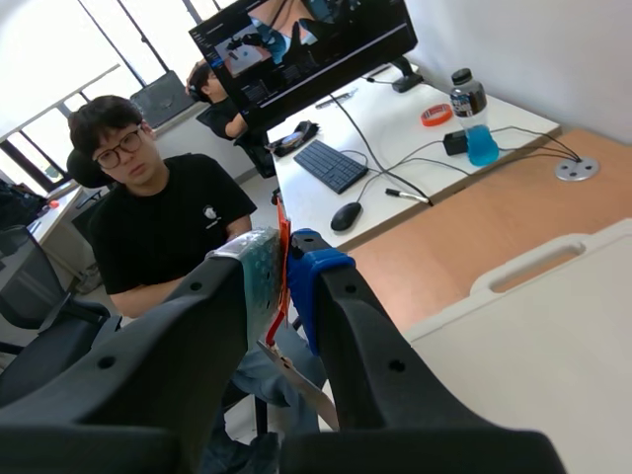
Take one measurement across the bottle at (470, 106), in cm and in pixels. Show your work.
Actual span: about 22.6 cm
Edge pixels: (461, 69), (485, 165)
Span in pixels = sqrt((485 - 461)^2 + (165 - 69)^2) = 99 px
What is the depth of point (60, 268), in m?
3.17
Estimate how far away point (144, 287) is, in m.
1.18
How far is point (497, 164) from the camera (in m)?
0.89
